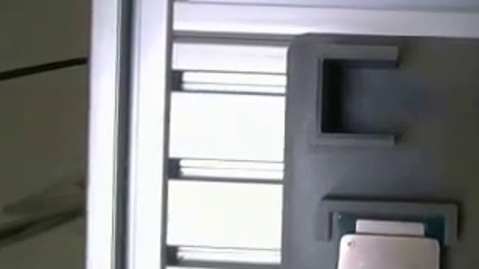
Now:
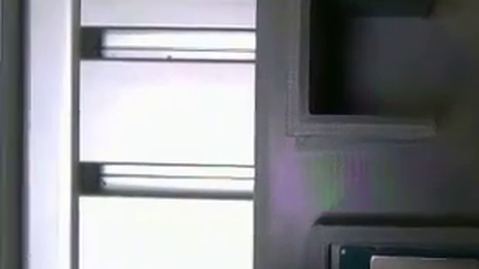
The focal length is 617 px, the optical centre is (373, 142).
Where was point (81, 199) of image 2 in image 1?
[169, 182]
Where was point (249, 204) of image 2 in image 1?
[280, 187]
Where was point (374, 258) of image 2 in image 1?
[358, 221]
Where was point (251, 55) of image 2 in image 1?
[282, 90]
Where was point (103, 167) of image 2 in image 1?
[183, 161]
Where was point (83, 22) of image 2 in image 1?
[173, 66]
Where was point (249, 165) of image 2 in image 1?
[280, 162]
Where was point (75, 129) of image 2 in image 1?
[166, 136]
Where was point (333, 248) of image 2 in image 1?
[333, 214]
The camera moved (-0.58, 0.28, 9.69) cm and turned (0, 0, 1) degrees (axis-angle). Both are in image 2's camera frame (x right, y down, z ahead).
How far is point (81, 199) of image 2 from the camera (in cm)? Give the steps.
In image 1: (169, 182)
Lens distortion: small
Corrected for the turn = (169, 182) rotated by (0, 0, -1) degrees = (170, 186)
Parallax in x = 170 - 81 = 89 px
Pixels from centre = 170 - 373 = -203 px
Depth = (focal length × move right - pixels from centre × move ahead) / parallax = (617 × (-0.58) - (-203) × 9.69) / 89 = (-357.86 - (-1967.07)) / 89 = 1609.21 / 89 = 18.1 cm
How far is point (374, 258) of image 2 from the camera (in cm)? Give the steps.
In image 1: (358, 221)
Lens distortion: small
Corrected for the turn = (358, 221) rotated by (0, 0, -1) degrees = (359, 221)
Parallax in y = 221 - 258 = -37 px
Pixels from centre = 221 - 142 = 79 px
Depth = (focal length × move down - pixels from centre × move ahead) / parallax = (617 × 0.28 - 79 × 9.69) / (-37) = (172.76 - 765.51) / (-37) = -592.75 / (-37) = 16.0 cm
